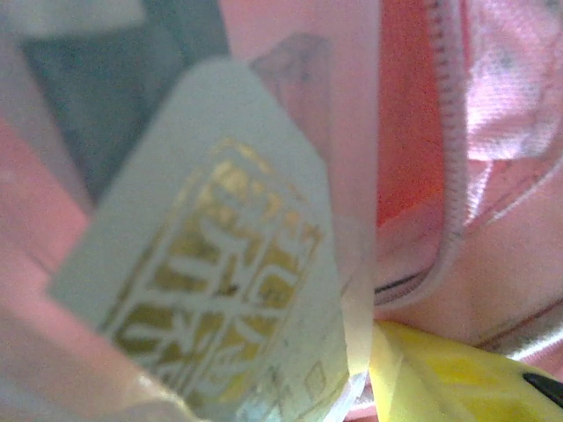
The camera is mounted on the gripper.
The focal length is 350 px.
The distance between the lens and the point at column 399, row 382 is 0.070 meters.
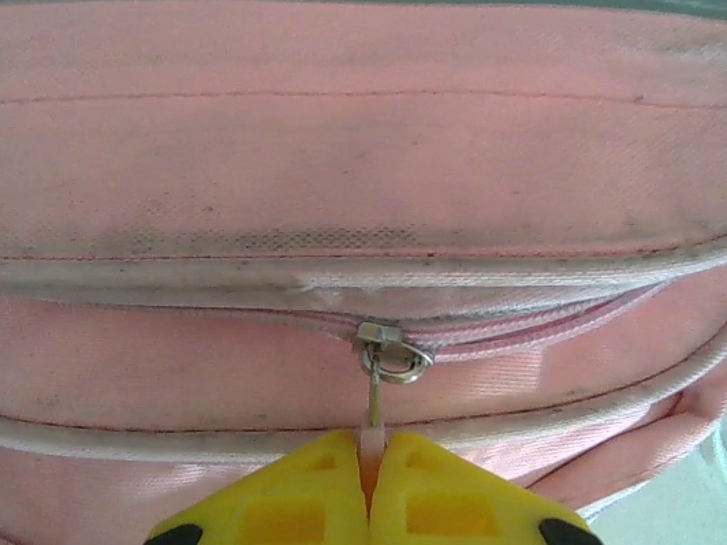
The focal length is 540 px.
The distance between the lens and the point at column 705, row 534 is 0.241 meters.
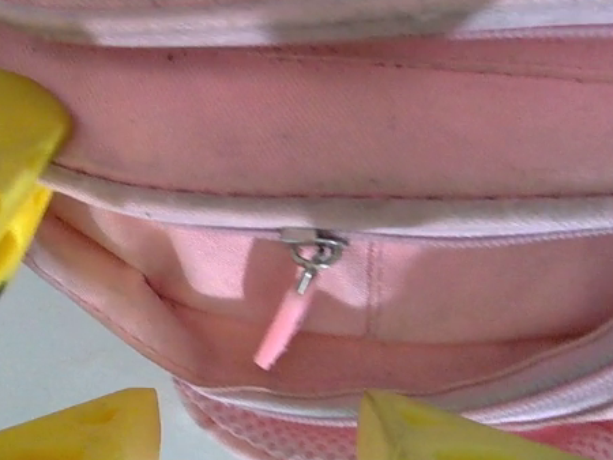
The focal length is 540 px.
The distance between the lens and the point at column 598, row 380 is 0.119 meters.
